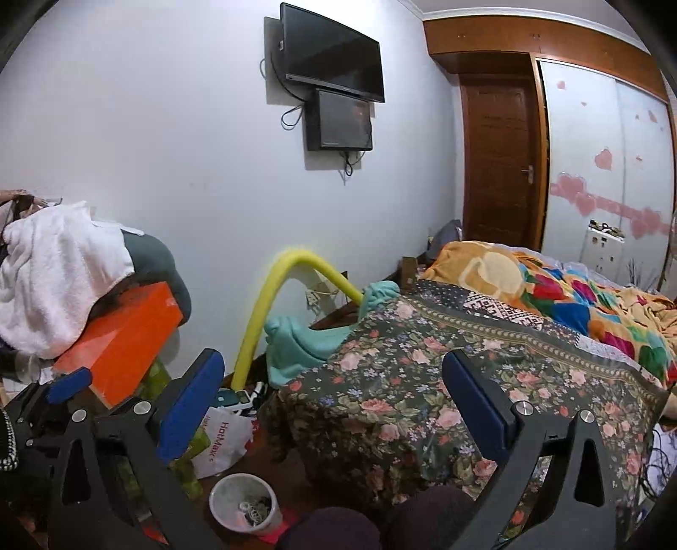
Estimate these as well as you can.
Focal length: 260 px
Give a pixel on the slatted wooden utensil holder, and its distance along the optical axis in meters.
Not found
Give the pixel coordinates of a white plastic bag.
(224, 435)
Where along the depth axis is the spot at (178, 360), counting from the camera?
0.862 metres
